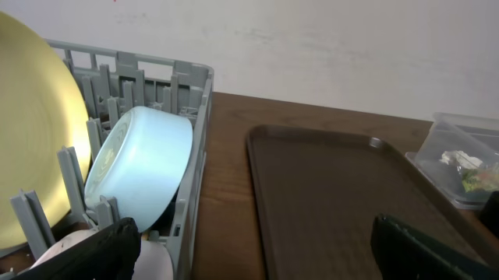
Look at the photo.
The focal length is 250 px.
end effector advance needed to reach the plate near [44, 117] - 16.3 centimeters.
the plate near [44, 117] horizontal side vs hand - Left.
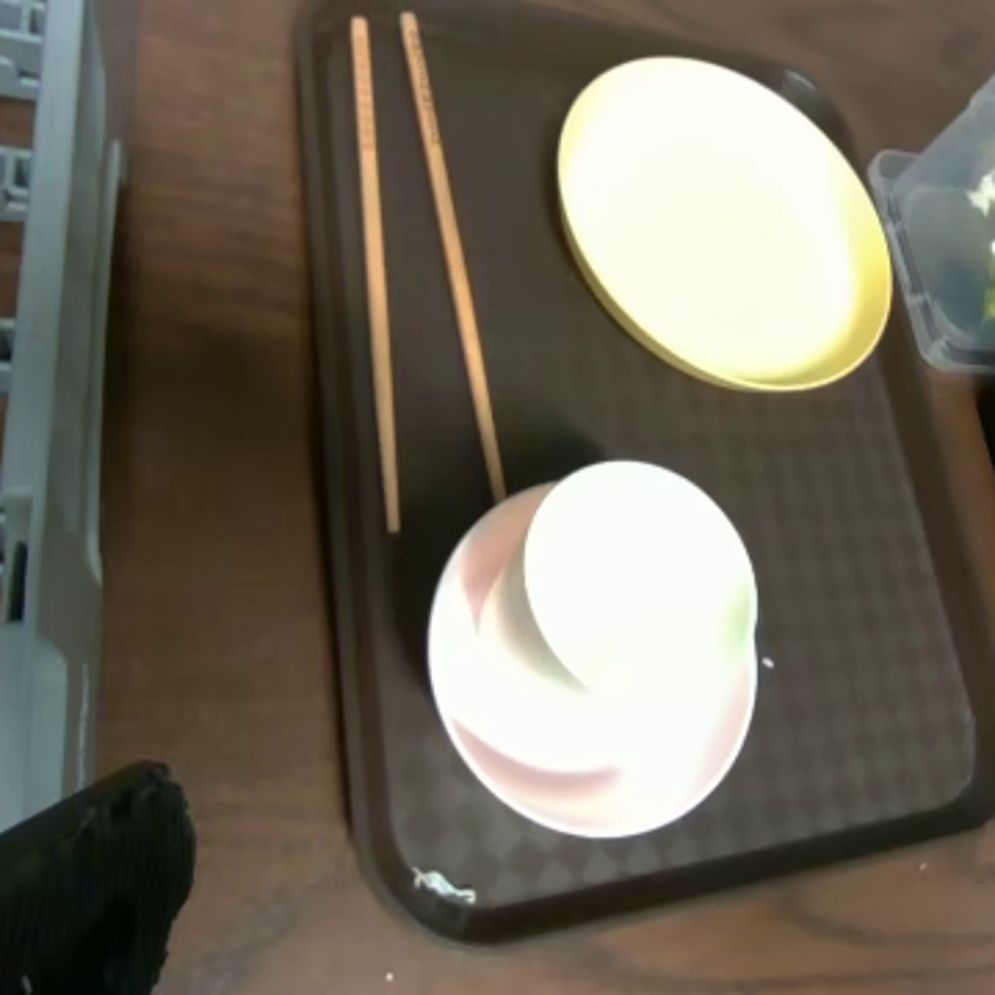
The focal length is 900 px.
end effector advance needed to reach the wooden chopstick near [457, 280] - 30.9 centimeters.
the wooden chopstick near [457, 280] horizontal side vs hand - Left.
